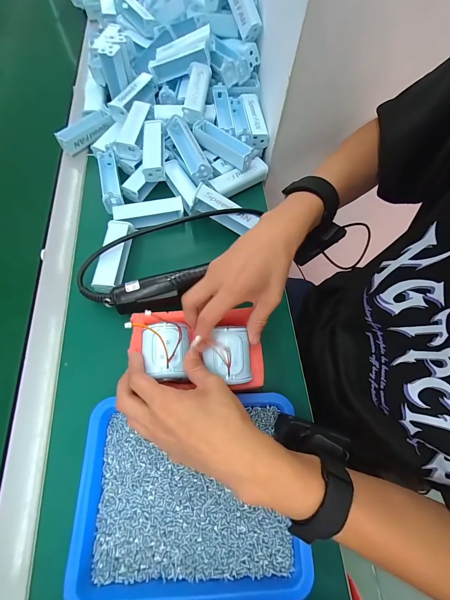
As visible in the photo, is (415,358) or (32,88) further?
(32,88)

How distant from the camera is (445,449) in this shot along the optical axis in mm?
230

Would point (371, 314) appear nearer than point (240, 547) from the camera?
No

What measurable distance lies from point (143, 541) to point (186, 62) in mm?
659

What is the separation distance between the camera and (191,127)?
1.480 ft

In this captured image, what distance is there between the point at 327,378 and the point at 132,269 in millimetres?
329

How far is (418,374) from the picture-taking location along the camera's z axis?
26.9cm

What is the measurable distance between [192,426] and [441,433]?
0.706 feet

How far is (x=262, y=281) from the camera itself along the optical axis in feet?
0.848

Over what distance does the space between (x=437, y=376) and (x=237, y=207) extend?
0.305m

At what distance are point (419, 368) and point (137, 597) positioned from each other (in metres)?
0.330

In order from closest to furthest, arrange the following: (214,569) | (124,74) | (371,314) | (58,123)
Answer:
1. (214,569)
2. (371,314)
3. (124,74)
4. (58,123)

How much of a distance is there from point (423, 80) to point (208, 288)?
30.9 cm

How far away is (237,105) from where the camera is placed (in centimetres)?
48.3

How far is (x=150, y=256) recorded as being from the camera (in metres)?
0.408

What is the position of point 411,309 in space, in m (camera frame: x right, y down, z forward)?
(0.187, 0.010, 0.274)

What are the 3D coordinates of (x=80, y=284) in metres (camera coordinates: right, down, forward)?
(-0.182, -0.019, 0.344)

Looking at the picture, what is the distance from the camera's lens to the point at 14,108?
3.897 ft

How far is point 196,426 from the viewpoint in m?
0.215

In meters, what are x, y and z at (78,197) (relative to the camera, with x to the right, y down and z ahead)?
(-0.288, -0.202, 0.535)

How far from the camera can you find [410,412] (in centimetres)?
26.7

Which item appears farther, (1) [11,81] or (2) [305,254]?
(1) [11,81]

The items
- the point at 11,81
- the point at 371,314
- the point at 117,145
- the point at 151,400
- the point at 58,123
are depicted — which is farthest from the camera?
the point at 58,123
